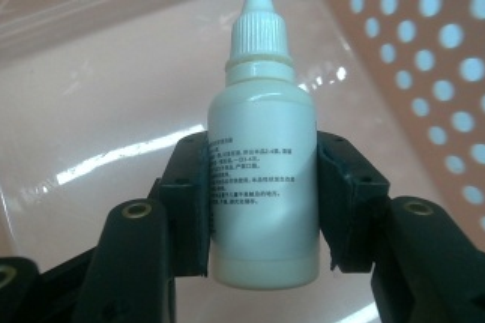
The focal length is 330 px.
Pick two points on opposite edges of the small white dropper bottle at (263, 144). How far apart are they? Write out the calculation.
True span: about 3.4 cm
Edges: (209, 146), (316, 143)
Span in the image = sqrt((316 - 209)^2 + (146 - 143)^2) = 107 px
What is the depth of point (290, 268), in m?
0.091
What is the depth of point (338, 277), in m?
0.150
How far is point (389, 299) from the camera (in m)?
0.073
